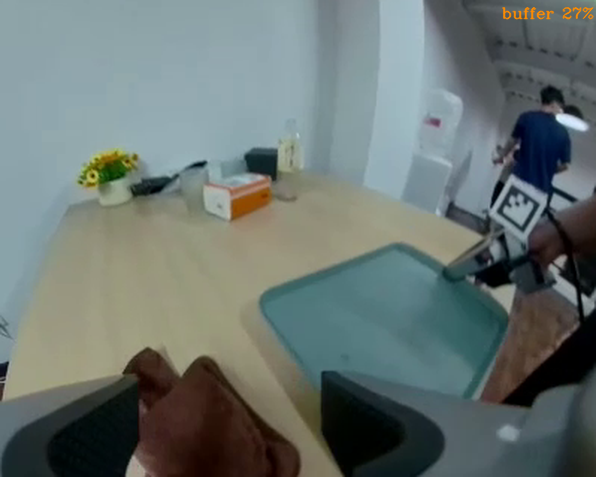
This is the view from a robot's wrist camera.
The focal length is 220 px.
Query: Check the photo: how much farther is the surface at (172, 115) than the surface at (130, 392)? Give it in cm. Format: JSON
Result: {"estimate_cm": 65.3}
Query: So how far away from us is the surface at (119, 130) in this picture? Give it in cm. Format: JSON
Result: {"estimate_cm": 59.2}
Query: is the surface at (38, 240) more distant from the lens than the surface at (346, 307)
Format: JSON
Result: {"estimate": true}
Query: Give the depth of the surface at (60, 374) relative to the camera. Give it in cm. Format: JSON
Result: {"estimate_cm": 12.3}
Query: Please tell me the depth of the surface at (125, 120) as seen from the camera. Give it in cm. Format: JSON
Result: {"estimate_cm": 59.1}
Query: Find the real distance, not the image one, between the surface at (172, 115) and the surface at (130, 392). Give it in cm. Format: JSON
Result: {"estimate_cm": 92.0}
